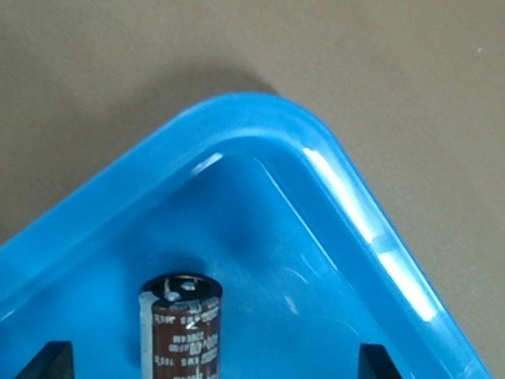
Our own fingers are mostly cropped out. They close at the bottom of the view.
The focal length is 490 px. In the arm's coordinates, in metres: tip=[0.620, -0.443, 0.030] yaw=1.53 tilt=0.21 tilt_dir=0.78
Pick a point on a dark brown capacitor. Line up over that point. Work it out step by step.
Dark brown capacitor: at (181, 347)
Going straight down, the gripper lands at: (213, 356)
Offset right in the image ≈ -0.010 m
Offset up in the image ≈ 0.007 m
Image right, in the arm's axes = (cos(yaw), sin(yaw)) = (cos(1.53), sin(1.53)) = (0.041, 0.999)
Image up, in the arm's axes = (-sin(yaw), cos(yaw)) = (-0.999, 0.041)
Move = offset right * image right + offset up * image up = -0.010 * (0.041, 0.999) + 0.007 * (-0.999, 0.041) = (-0.007, -0.010) m
Goal = tip + move = (0.620, -0.443) + (-0.007, -0.010) = (0.613, -0.453) m
Length of the move = sqrt((-0.007)^2 + (-0.010)^2) = 0.012 m
Already lined up (within 0.02 m)? 0.012 < 0.02, so yes
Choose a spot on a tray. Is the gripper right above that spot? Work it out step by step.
Tray: at (343, 195)
Going straight down, the gripper lands at: (213, 356)
Offset right in the image ≈ 0.045 m
Offset up in the image ≈ 0.058 m
Image right, in the arm's axes = (cos(yaw), sin(yaw)) = (cos(1.53), sin(1.53)) = (0.041, 0.999)
Image up, in the arm's axes = (-sin(yaw), cos(yaw)) = (-0.999, 0.041)
Move = offset right * image right + offset up * image up = 0.045 * (0.041, 0.999) + 0.058 * (-0.999, 0.041) = (-0.056, 0.047) m
Goal = tip + move = (0.620, -0.443) + (-0.056, 0.047) = (0.564, -0.396) m
Length of the move = sqrt((-0.056)^2 + 0.047^2) = 0.073 m
Lined up (within 0.02 m)? 0.073 >= 0.02, so no
